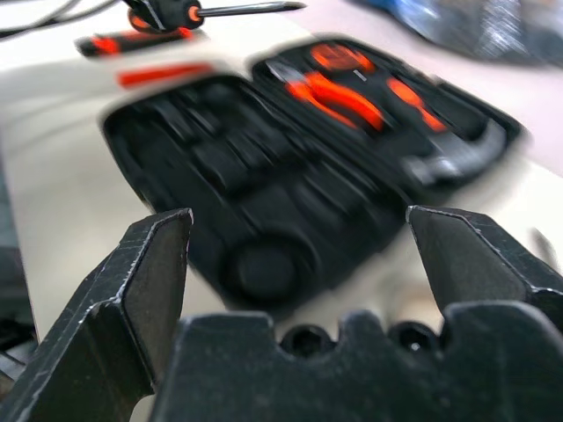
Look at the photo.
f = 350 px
### what is the distance from camera to the point at [299, 48] minus the distance to the point at [224, 177]
Report lengths in centimeters.
approx. 12.7 centimeters

### Is it the case that the point at [478, 149] lies farther from the camera than the point at [331, 244]? Write 1 for yes and 0 for no.
1

### How far does the point at [379, 241] lie from the point of view of this shot, in centimeters?
approx. 22.1 centimeters

### Camera-to-point at [275, 207] range, in centimeters?
approx. 23.2 centimeters

### From where this photo was taken, how far away is the point at [253, 162], in centimeters?
approx. 26.5 centimeters

